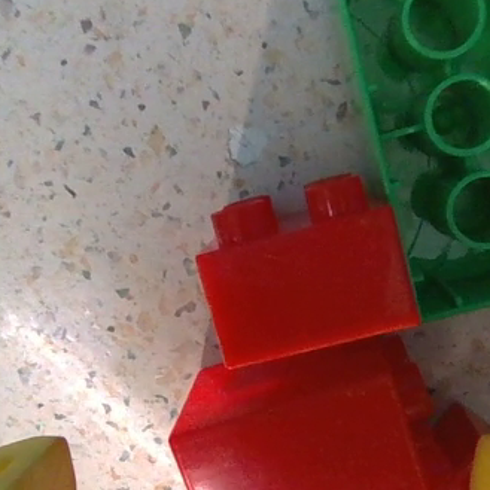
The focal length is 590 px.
[request] On the screen, which way vertically is the upturned green brick at <463, 109> from the smooth red brick at <306, 480>? Up or down?
(A) down
(B) up
[reply] (B) up
[request] Seen in this image, does the upturned green brick at <463, 109> lie right or left of the gripper?
(A) right
(B) left
[reply] (A) right
[request] For the upturned green brick at <463, 109> to end up at the smooth red brick at <306, 480>, does it shift right or left?
(A) right
(B) left
[reply] (B) left
